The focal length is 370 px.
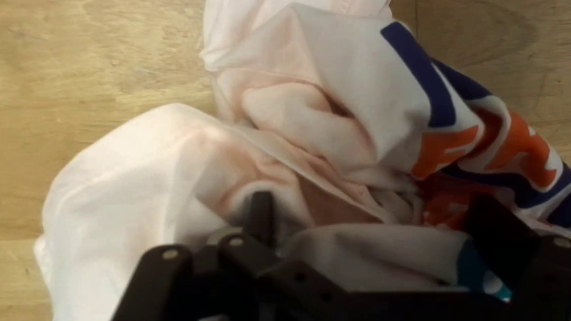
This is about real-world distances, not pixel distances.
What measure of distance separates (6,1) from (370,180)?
0.208 meters

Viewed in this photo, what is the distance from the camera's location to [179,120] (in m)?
0.160

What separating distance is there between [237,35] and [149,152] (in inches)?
3.02

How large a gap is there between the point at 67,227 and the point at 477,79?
22.1cm

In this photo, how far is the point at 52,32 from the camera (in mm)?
201

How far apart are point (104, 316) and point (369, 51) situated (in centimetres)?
14.3

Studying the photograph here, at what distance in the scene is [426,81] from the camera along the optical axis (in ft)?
0.416

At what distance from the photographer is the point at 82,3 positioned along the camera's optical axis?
0.200 meters

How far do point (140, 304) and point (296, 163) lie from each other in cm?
7.9

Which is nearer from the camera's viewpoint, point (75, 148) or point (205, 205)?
point (205, 205)

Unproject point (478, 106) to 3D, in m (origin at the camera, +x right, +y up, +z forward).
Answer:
(0.072, 0.020, 0.134)

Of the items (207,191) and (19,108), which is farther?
(19,108)

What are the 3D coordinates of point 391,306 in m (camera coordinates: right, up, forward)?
(0.026, -0.035, 0.089)

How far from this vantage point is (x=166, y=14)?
20.1cm

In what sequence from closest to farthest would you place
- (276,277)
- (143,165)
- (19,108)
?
(276,277) → (143,165) → (19,108)

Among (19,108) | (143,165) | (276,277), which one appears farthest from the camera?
(19,108)

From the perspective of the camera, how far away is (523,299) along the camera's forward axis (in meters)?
0.081

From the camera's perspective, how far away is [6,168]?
8.25 inches

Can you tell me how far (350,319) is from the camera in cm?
7.5

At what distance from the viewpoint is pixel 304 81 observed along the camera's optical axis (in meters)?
0.161

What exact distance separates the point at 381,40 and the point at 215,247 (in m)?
0.094

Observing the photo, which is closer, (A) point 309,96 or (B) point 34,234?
(A) point 309,96

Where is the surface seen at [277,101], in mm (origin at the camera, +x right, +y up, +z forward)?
(-3, 26, 161)
